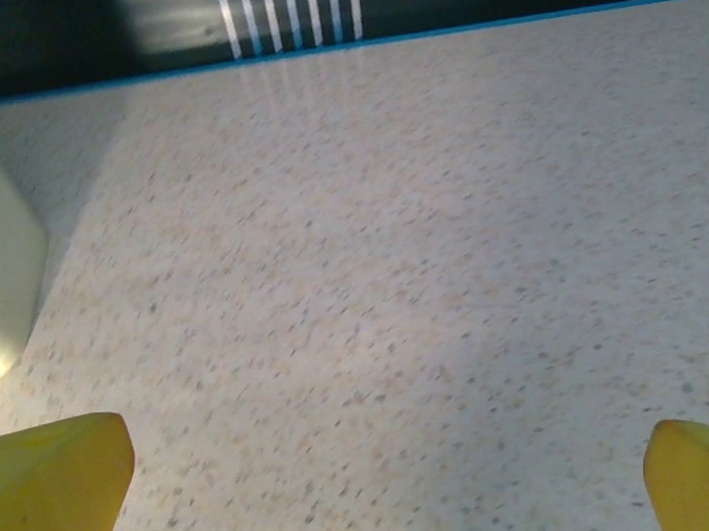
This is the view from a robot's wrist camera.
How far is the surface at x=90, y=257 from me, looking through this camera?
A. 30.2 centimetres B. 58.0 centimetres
A. 30.2 centimetres
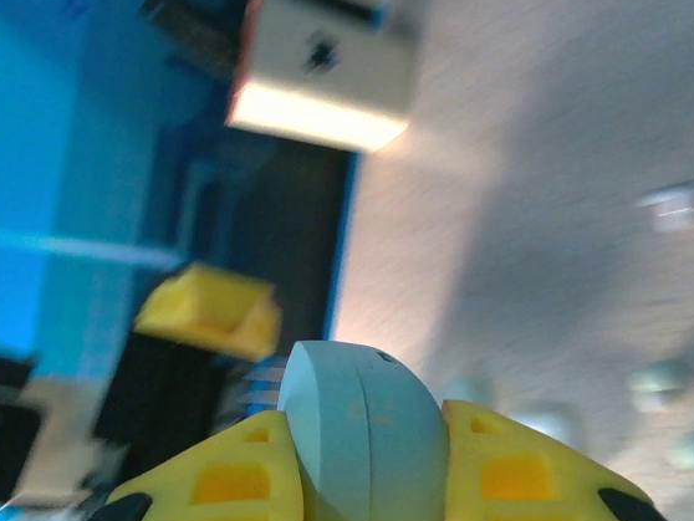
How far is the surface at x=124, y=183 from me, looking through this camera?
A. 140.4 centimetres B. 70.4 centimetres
B. 70.4 centimetres
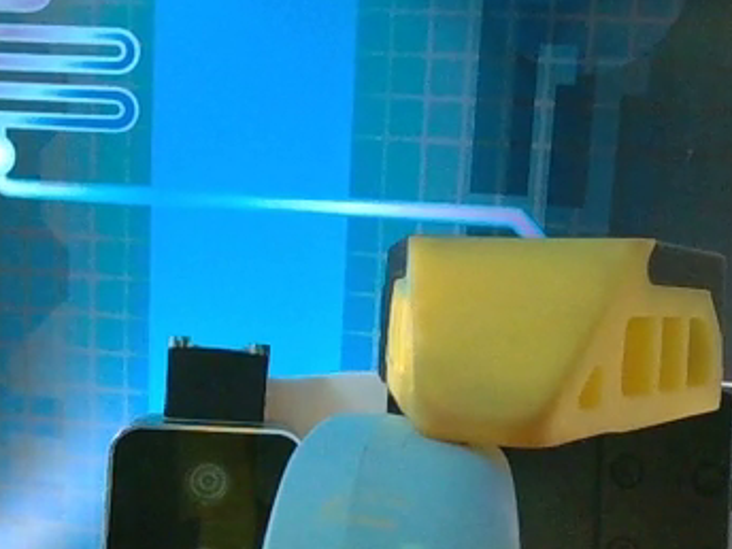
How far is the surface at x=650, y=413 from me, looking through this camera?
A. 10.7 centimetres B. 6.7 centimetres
A. 10.7 centimetres
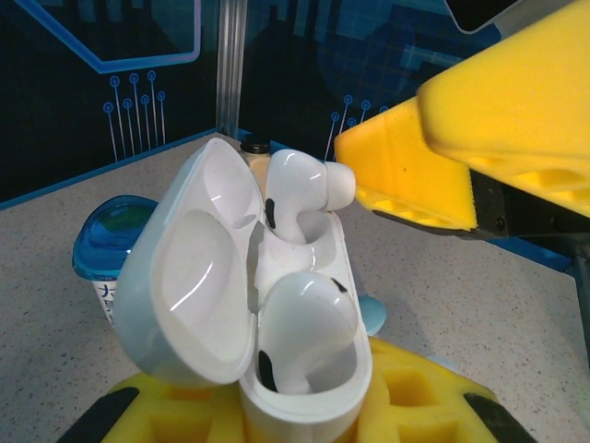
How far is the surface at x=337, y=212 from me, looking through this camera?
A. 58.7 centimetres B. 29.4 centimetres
A. 58.7 centimetres
